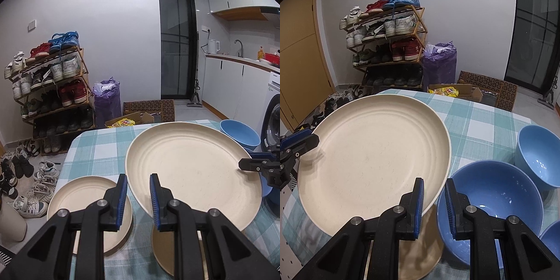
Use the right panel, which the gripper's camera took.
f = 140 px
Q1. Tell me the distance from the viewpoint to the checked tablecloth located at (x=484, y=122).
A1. Approx. 395mm.

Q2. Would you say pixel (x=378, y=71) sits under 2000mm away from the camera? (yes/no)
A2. Yes.

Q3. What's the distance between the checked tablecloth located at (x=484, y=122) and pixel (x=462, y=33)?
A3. Approx. 857mm.

